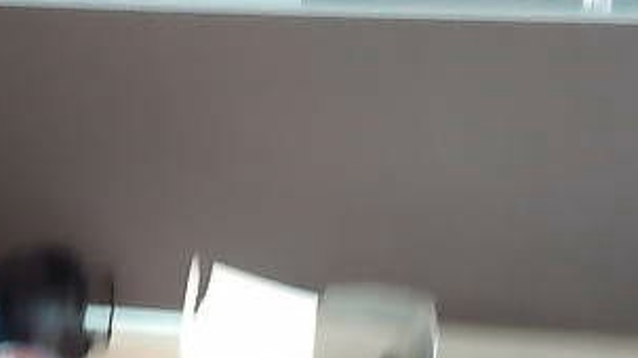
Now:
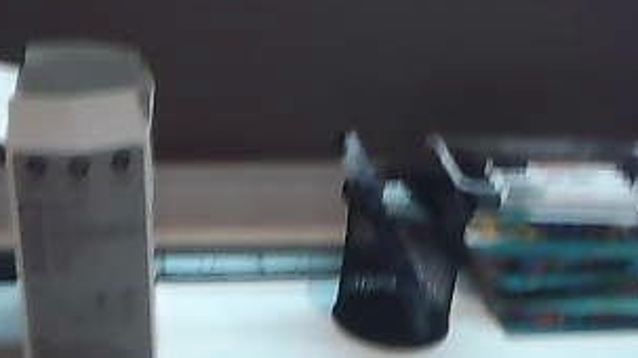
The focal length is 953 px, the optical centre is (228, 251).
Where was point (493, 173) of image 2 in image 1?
out of view
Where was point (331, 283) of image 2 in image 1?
out of view
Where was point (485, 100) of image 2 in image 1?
out of view
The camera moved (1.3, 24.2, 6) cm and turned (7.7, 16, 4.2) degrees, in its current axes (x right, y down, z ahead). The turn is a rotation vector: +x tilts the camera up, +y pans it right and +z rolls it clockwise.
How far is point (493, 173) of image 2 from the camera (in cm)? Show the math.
Same point in image 1: out of view, so can't triangulate
Estimated depth ≈ 75.0 cm
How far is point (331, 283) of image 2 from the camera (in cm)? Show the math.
Same point in image 1: out of view, so can't triangulate
Estimated depth ≈ 72.9 cm
